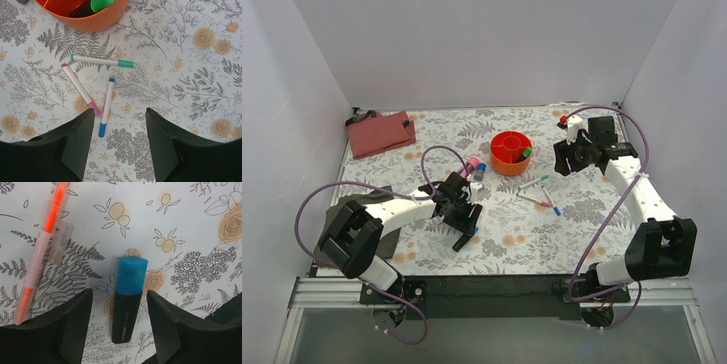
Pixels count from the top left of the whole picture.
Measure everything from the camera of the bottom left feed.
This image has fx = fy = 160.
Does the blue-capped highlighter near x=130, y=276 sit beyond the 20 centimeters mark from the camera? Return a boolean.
false
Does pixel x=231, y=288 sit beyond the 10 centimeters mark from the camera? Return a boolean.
true
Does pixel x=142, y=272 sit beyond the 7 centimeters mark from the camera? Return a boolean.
true
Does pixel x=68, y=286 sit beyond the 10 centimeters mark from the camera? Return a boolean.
true
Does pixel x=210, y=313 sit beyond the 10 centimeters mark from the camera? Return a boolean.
true
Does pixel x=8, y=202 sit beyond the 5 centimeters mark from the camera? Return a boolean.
true
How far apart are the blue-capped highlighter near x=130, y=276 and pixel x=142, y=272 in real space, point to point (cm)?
1.1
